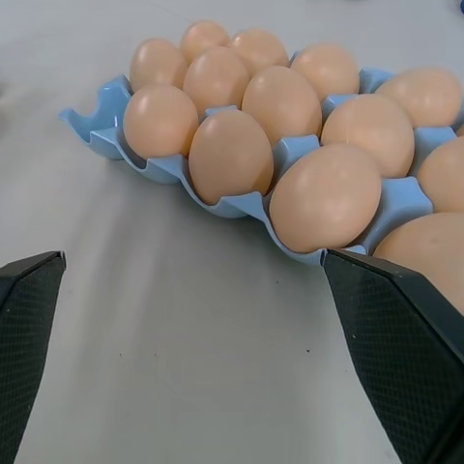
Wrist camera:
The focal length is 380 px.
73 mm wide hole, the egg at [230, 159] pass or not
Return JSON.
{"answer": true}
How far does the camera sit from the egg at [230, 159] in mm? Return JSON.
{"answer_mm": 170}
